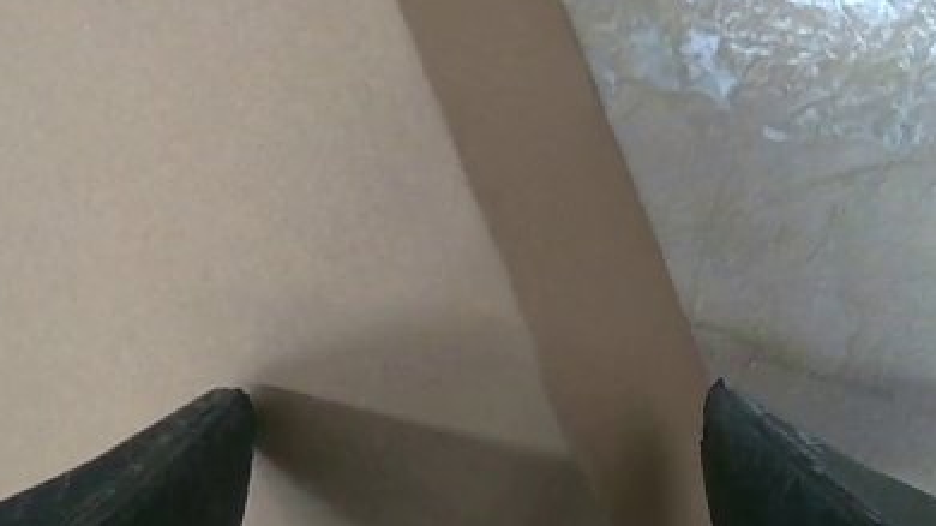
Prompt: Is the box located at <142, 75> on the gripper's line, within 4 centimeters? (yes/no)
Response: No.

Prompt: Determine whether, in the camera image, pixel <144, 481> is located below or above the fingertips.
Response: Below.

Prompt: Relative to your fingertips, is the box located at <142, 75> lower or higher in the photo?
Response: Higher.

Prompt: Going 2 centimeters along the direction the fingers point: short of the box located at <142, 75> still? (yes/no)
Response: Yes.

